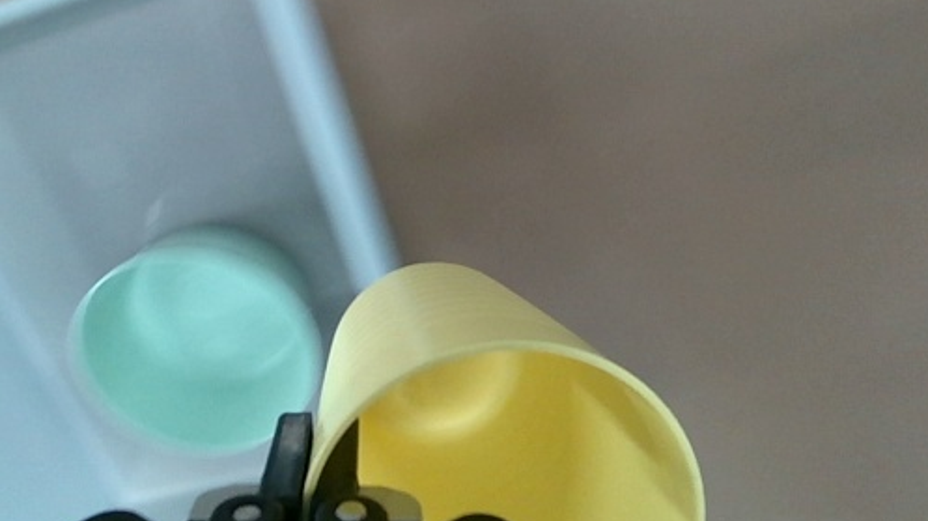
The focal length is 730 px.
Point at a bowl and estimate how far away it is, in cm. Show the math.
Location: (196, 335)
Edges: (116, 416), (294, 267)
Size in pixels = √((294 - 116)² + (416 - 267)²) = 232 px
Physical size ≈ 12.9 cm
Distance = focal length × physical size / size in pixels = 730 × 12.9 / 232 = 40.6 cm
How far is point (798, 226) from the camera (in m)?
0.367
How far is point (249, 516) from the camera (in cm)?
11.7
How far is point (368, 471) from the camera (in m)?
0.208
